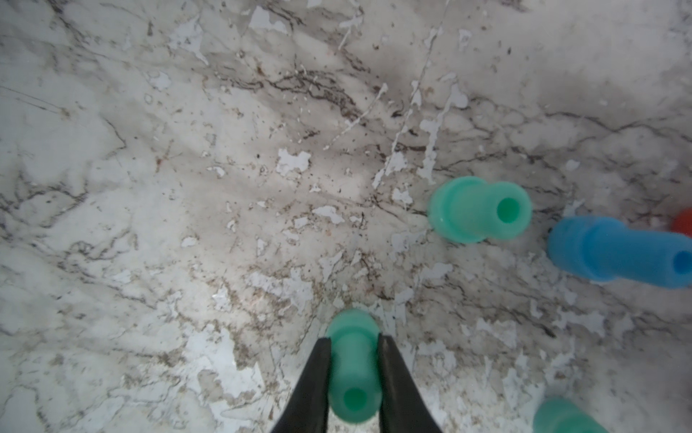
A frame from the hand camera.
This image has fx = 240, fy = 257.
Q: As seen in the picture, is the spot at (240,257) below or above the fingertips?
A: In the picture, the spot at (240,257) is above the fingertips.
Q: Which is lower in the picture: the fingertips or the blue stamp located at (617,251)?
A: The fingertips are lower in the picture.
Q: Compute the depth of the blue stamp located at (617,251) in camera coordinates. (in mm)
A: It's 92 mm away.
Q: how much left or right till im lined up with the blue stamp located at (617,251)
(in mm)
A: It comes to 102 mm right.
